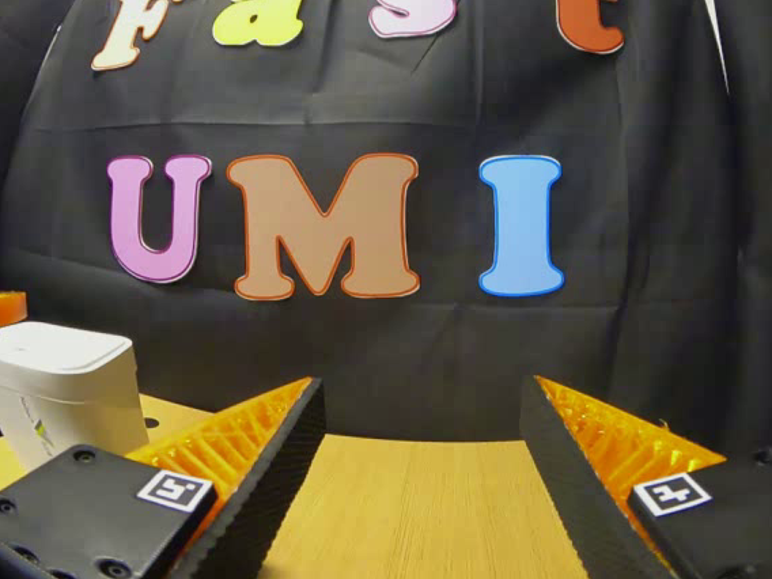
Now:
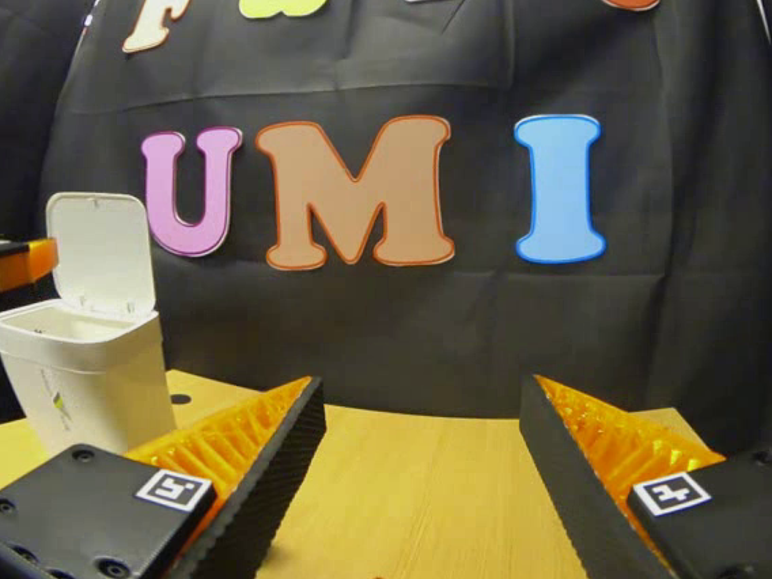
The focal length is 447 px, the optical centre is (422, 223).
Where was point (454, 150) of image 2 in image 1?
[422, 187]
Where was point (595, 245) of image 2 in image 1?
[555, 279]
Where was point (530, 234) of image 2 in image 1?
[493, 268]
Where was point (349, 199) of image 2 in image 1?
[318, 232]
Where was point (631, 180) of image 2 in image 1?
[590, 217]
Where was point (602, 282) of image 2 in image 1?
[561, 313]
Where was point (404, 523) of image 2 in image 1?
[386, 544]
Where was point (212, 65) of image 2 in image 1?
[183, 91]
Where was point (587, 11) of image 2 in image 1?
[554, 53]
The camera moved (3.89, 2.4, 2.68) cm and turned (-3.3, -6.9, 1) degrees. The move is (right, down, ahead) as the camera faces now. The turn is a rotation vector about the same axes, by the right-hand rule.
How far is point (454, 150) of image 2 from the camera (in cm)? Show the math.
Same point in image 1: (422, 187)
Lens distortion: too large to triangulate
Depth by eye: about 79.1 cm
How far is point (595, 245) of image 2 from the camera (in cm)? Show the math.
Same point in image 1: (555, 279)
Lens distortion: too large to triangulate
Depth by eye: about 75.2 cm
